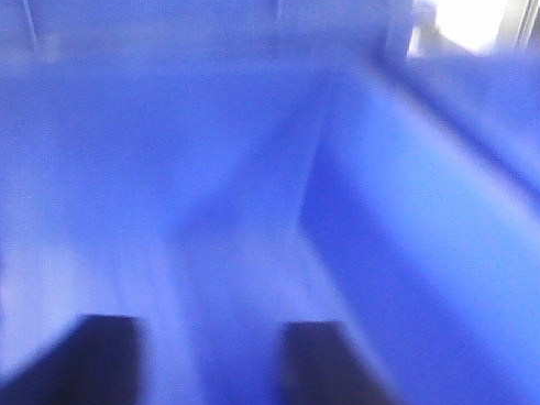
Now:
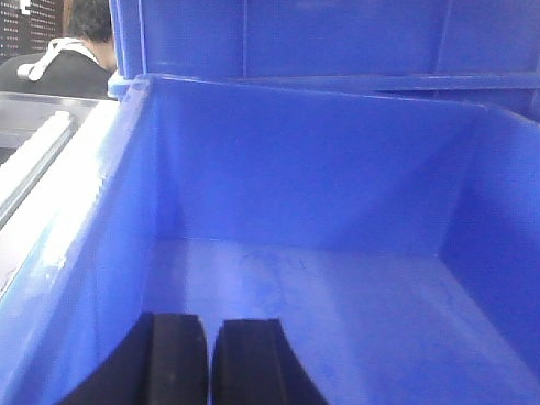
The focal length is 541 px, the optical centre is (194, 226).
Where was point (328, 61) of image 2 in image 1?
[144, 23]
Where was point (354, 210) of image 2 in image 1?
[201, 198]
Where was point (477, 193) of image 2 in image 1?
[330, 169]
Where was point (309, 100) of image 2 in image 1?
[126, 82]
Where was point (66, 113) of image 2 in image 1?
out of view
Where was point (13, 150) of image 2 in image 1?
out of view
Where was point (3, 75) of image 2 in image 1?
out of view
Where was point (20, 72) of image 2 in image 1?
out of view
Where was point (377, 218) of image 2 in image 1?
[228, 202]
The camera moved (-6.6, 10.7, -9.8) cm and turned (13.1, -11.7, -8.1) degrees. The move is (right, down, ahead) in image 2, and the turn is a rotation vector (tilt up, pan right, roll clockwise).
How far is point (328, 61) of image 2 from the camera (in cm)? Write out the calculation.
In image 1: (144, 23)
Lens distortion: small
With the camera's turn undone = (144, 23) rotated by (-13.1, 11.7, 8.1) degrees = (274, 157)
Shift in y = 157 − 61 = 96 px
Pixels from centre = 157 − 226 = -69 px
Depth = (focal length × move down − pixels from centre × move ahead) ÷ shift = (541 × 10.7 − (-69) × (-9.8)) ÷ 96 = (5788.7 − 676.2) ÷ 96 = 5112.5 ÷ 96 = 53.3 cm
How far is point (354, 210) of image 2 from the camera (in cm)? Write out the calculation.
In image 1: (201, 198)
Lens distortion: small
With the camera's turn undone = (201, 198) rotated by (-13.1, 11.7, 8.1) degrees = (309, 333)
Shift in y = 333 − 210 = 123 px
Pixels from centre = 333 − 226 = 107 px
Depth = (focal length × move down − pixels from centre × move ahead) ÷ shift = (541 × 10.7 − 107 × (-9.8)) ÷ 123 = (5788.7 − (-1048.6)) ÷ 123 = 6837.3 ÷ 123 = 55.6 cm
